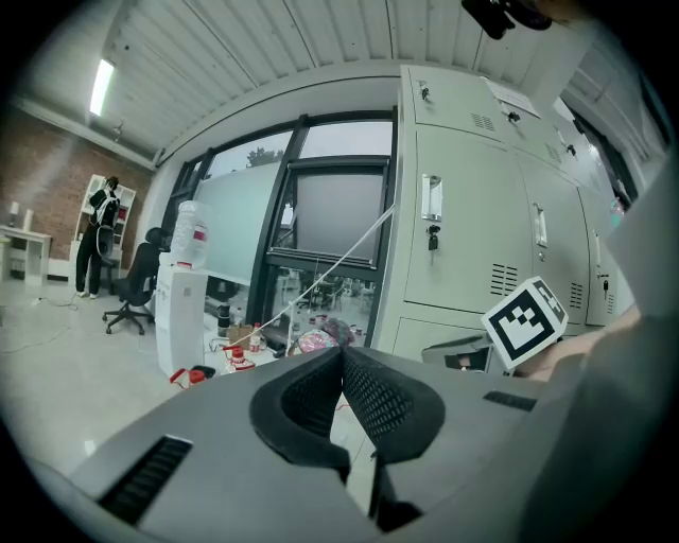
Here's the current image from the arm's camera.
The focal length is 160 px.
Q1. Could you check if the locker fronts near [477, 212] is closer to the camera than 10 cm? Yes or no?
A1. no

